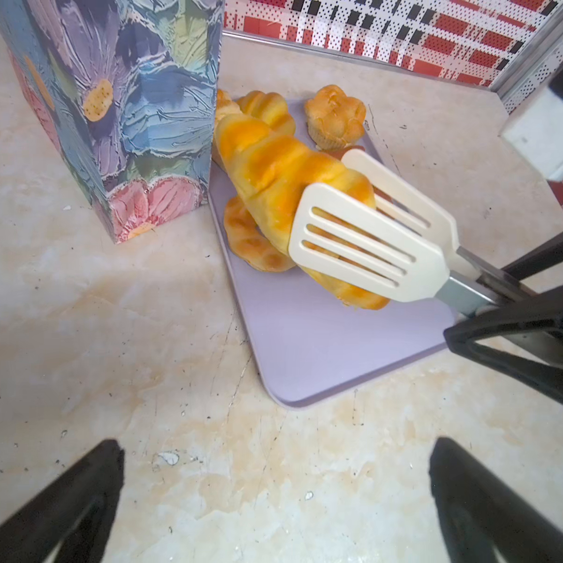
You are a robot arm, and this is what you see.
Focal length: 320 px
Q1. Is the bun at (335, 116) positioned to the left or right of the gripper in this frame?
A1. right

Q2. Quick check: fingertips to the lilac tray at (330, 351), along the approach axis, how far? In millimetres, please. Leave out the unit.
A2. 207

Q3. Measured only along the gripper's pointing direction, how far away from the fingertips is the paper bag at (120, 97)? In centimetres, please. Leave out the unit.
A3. 17.5

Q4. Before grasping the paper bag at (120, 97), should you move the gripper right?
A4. no

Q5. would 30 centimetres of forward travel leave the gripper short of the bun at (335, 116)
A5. yes

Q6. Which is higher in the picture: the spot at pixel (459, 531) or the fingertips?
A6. the fingertips

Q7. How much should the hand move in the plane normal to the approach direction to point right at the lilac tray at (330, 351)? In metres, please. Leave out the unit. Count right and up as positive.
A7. 0.061, -0.129

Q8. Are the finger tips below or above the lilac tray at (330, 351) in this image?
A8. below

